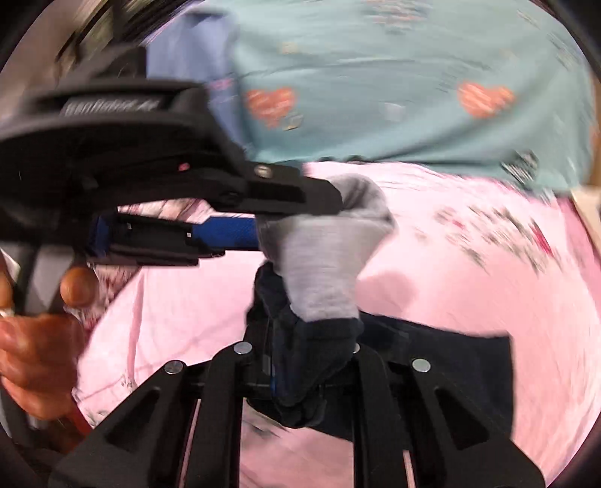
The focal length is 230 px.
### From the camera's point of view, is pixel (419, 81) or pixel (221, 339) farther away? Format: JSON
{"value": "pixel (419, 81)"}

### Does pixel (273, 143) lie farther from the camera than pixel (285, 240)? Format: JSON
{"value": true}

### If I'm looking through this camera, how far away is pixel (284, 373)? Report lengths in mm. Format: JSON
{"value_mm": 74}

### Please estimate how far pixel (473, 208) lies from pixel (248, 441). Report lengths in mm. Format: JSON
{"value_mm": 569}

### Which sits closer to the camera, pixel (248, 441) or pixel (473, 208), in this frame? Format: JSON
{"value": "pixel (248, 441)"}

